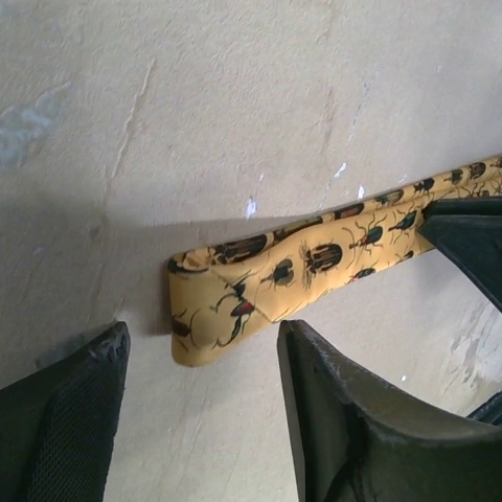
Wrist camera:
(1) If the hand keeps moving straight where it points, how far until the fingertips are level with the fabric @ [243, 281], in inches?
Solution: 0.9 inches along the approach axis.
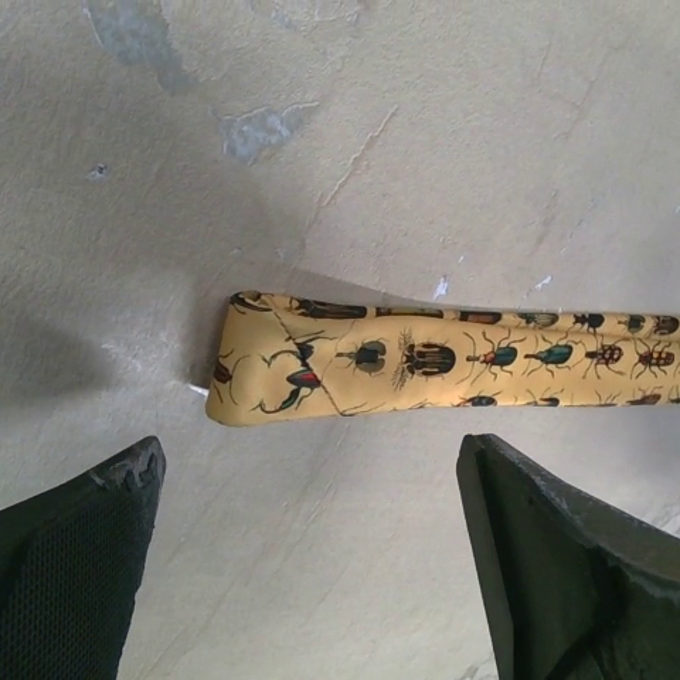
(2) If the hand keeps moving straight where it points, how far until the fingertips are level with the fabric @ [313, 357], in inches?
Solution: 1.3 inches along the approach axis.
